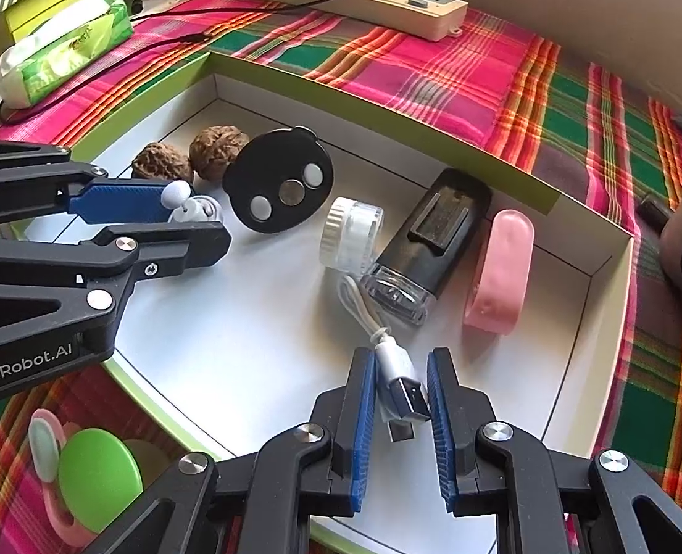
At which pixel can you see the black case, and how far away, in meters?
(430, 232), 0.134 meters

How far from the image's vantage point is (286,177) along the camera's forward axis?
5.86 inches

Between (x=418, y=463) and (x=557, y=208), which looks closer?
(x=418, y=463)

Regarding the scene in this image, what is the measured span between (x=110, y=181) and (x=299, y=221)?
82mm

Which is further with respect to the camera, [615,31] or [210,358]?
[615,31]

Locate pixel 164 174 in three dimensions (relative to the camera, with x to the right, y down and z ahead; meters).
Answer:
(-0.079, -0.044, 0.151)

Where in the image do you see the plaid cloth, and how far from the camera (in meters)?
(461, 54), 0.262 meters

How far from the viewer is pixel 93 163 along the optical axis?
0.515 ft

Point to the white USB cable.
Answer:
(397,375)

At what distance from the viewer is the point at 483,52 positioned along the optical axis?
269 millimetres

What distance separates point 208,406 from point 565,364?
13.6 centimetres

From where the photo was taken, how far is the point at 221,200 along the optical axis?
16.8 centimetres

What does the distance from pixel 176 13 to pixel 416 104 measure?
0.996ft

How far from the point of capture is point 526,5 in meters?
0.315

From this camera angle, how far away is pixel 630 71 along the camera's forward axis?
287 mm

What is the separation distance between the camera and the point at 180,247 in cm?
12.4

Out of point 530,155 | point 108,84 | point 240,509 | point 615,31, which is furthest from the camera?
point 615,31

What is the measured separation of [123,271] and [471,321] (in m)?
0.116

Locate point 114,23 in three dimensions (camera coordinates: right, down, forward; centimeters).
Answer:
(-22.1, -22.5, 24.5)

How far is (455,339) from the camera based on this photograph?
0.447 ft
